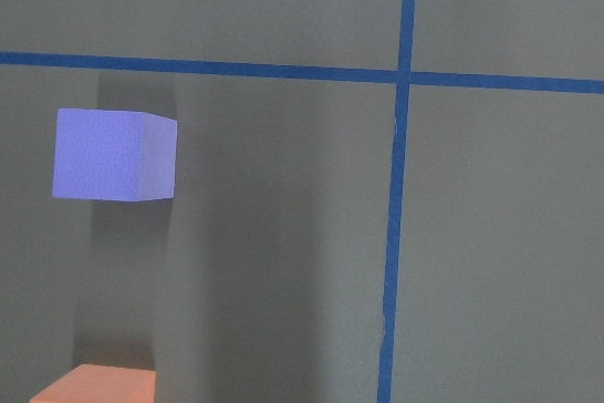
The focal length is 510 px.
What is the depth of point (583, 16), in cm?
38.8
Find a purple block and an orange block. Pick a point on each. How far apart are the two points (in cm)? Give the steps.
Purple block: pixel (112, 154), depth: about 34.3 cm
Orange block: pixel (92, 392), depth: about 35.8 cm
Gap in the image plane: about 16.9 cm
Depth gap = 35.8 - 34.3 = 1.5 cm
Total distance = sqrt(gap in the image plane^2 + depth gap^2) = sqrt(16.9^2 + 1.5^2) = 17.0 cm
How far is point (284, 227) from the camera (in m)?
0.398
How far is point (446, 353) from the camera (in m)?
0.389
